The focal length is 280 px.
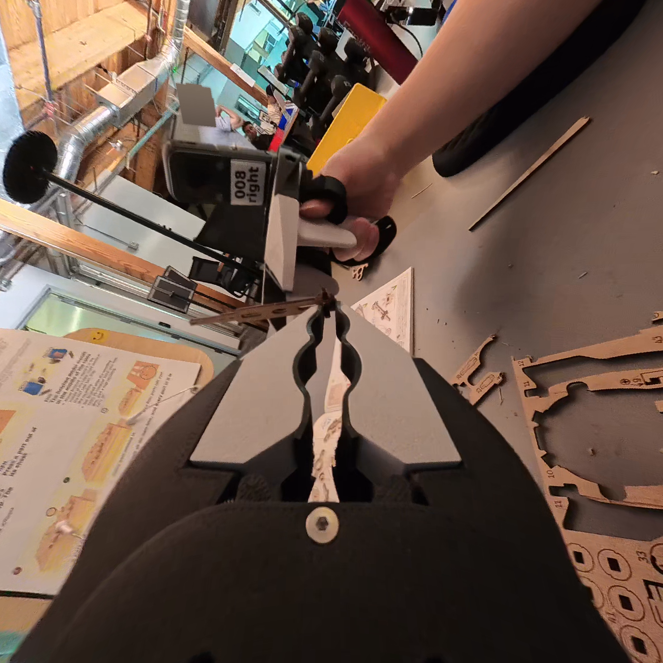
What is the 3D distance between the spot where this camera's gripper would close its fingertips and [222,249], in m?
0.978

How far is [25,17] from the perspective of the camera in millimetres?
2895

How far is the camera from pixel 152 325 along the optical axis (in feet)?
12.632

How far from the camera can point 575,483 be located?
5.41 inches

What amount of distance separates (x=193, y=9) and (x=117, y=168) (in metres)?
2.914

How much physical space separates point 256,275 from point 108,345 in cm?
179.0

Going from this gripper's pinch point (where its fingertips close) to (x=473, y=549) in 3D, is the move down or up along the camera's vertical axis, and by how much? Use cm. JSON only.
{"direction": "down", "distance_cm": 5.1}

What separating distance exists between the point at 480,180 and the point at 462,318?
15.6 cm

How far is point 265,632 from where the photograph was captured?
39 mm

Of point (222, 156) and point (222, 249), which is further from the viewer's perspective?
point (222, 249)

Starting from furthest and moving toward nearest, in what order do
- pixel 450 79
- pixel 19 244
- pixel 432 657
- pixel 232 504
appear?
pixel 19 244
pixel 450 79
pixel 232 504
pixel 432 657

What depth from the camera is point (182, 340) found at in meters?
4.102

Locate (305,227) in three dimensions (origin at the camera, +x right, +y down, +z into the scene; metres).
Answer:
(-0.017, -0.066, 0.176)

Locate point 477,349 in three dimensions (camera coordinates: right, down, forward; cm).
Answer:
(11.2, 1.4, 21.5)

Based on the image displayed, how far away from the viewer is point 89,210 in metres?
4.534

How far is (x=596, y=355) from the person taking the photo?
0.487 ft

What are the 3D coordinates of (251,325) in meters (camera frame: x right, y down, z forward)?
(-0.788, -0.063, 2.743)

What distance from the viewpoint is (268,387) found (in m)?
0.084

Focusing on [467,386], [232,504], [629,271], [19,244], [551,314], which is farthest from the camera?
[19,244]

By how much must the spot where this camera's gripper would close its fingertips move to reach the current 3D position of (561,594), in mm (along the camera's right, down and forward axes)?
(38, 57, -108)

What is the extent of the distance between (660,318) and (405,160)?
211mm

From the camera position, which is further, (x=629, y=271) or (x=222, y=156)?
(x=222, y=156)

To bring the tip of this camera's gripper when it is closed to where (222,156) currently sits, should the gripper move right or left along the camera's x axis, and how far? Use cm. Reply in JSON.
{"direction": "left", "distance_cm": 8.7}

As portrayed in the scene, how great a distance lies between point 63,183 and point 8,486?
200.0 cm

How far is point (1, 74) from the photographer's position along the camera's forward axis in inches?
77.14

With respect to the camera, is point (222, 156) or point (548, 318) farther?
point (222, 156)

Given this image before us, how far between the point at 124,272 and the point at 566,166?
11.074ft
